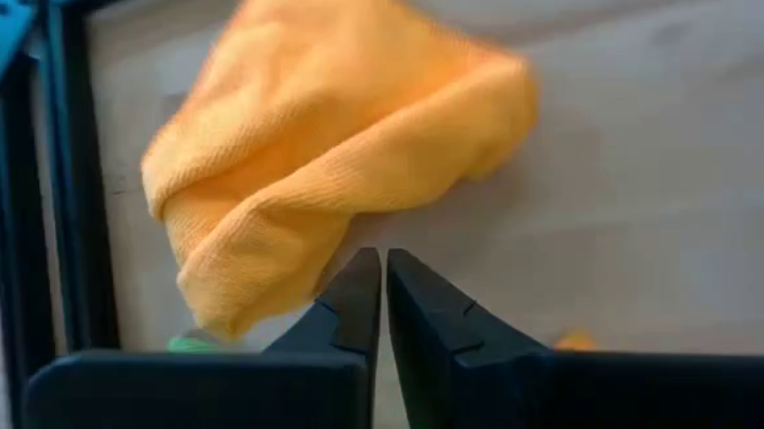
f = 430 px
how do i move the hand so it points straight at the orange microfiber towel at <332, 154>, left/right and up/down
Left by 16 mm, then up by 13 mm.

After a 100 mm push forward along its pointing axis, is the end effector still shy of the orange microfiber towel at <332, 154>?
No.

